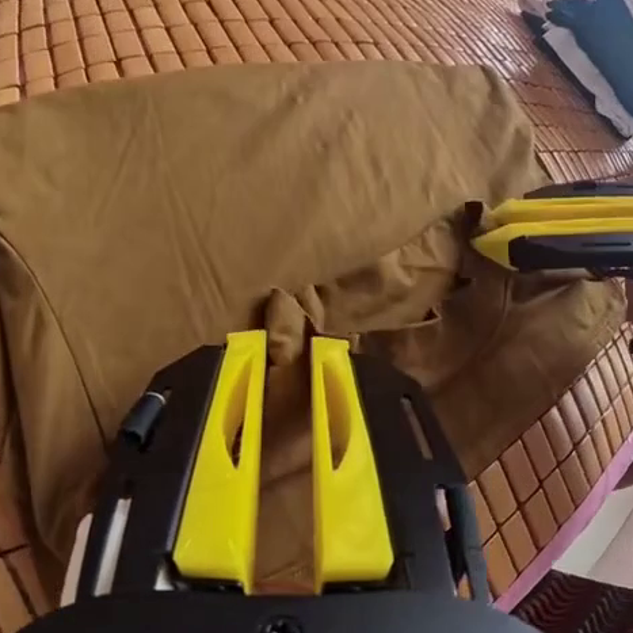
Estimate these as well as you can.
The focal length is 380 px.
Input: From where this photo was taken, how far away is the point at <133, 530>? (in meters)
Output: about 0.060 m
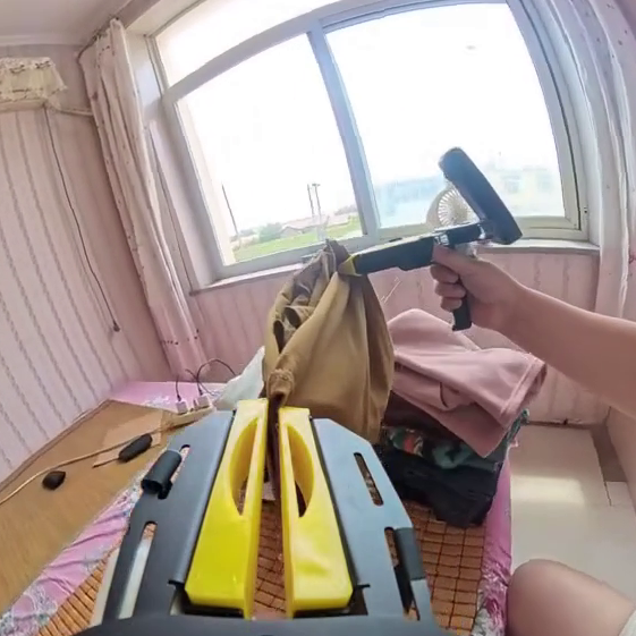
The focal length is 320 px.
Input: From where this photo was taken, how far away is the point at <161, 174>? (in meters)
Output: about 1.535 m
